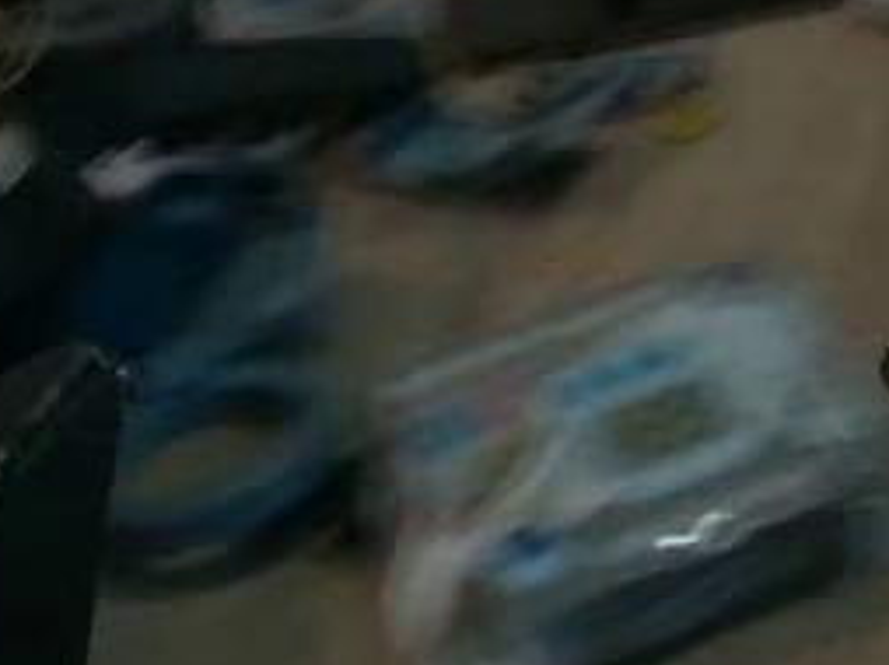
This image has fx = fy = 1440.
the packet @ (624, 470) grip opening:
7.1 cm
the packet @ (624, 470) distance to camera:
28.0 cm
